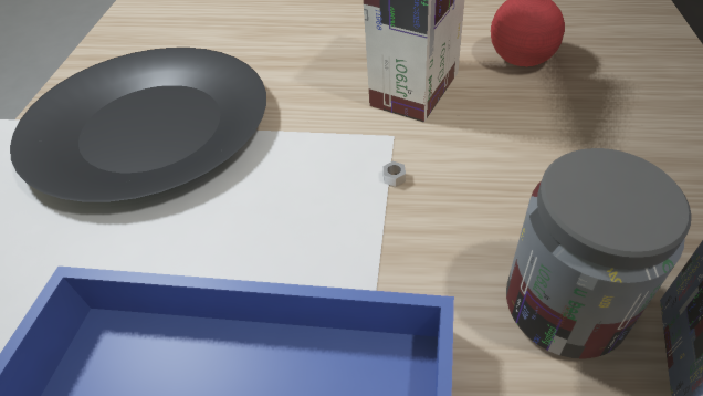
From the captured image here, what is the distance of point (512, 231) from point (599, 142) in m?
0.15

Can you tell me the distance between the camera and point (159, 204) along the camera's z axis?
0.45 m

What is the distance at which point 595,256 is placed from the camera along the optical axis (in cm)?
24.8

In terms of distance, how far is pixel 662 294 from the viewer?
0.35m

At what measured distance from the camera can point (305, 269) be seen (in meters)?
0.39

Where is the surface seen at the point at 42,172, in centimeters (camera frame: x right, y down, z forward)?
(-26.0, -2.3, 46.1)

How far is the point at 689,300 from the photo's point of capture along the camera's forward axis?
298 millimetres

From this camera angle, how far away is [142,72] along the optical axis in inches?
22.15

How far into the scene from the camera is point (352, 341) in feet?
1.13

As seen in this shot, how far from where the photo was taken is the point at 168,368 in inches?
13.57

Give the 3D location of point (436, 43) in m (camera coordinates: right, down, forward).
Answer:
(0.077, -0.140, 0.450)

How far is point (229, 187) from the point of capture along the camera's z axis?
0.45 meters

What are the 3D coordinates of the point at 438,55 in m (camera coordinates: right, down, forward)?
(0.082, -0.134, 0.466)
